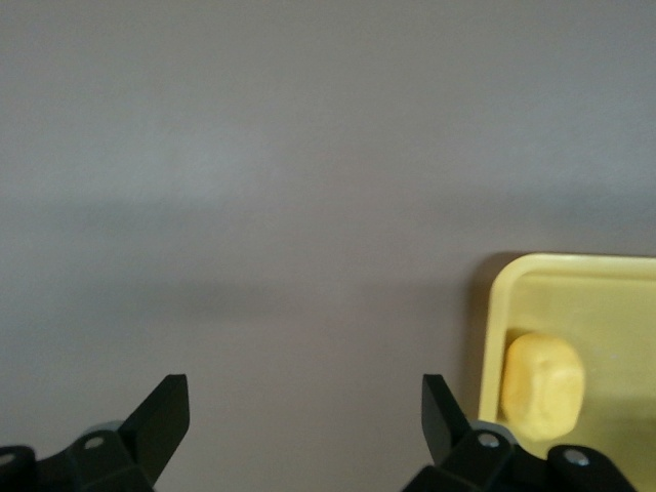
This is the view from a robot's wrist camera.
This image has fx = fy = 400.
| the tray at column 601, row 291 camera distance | 14 inches. |
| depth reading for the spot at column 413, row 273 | 14 inches. |
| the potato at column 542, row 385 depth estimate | 13 inches. |
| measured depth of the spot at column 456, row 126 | 13 inches. |
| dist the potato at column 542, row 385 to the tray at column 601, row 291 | 4 inches. |
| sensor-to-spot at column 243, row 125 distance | 14 inches. |
